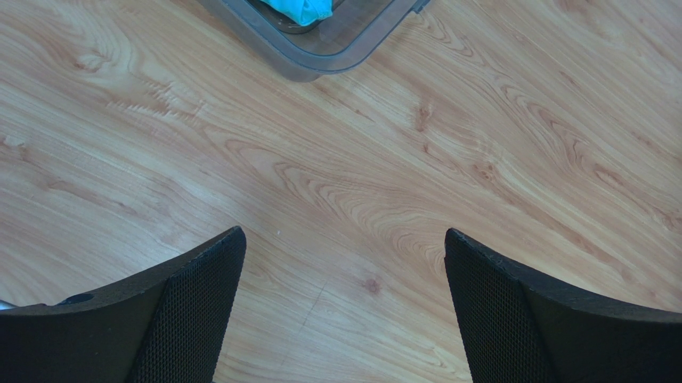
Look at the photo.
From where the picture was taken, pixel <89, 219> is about 9.6 inches away.
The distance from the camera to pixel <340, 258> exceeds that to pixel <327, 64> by 3.1 inches.
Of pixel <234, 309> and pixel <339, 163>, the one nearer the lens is pixel <234, 309>.
